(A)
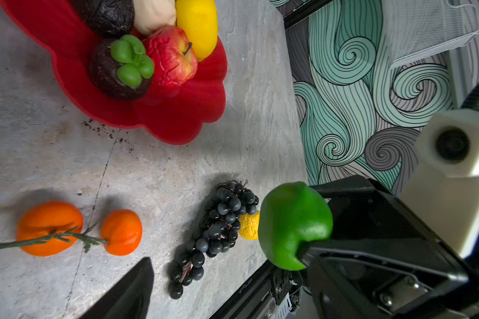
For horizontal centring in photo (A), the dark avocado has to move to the right.
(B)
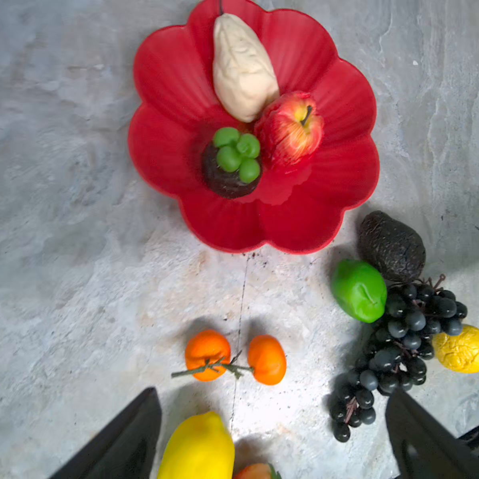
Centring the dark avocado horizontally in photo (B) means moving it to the left.
